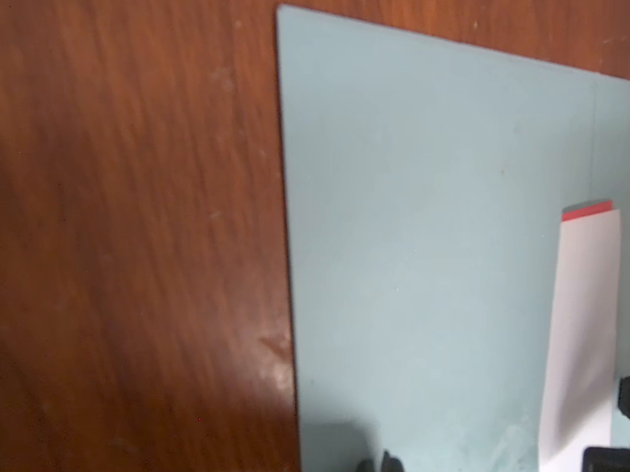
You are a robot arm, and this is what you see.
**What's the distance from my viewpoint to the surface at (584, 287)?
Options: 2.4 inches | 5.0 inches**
5.0 inches

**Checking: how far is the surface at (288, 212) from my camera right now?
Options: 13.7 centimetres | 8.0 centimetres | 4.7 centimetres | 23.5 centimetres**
8.0 centimetres

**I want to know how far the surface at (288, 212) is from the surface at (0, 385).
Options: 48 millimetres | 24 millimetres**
48 millimetres

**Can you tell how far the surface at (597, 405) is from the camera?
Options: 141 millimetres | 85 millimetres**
141 millimetres

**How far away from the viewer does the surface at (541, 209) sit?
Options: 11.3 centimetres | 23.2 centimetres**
11.3 centimetres

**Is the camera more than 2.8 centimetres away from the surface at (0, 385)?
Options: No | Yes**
Yes

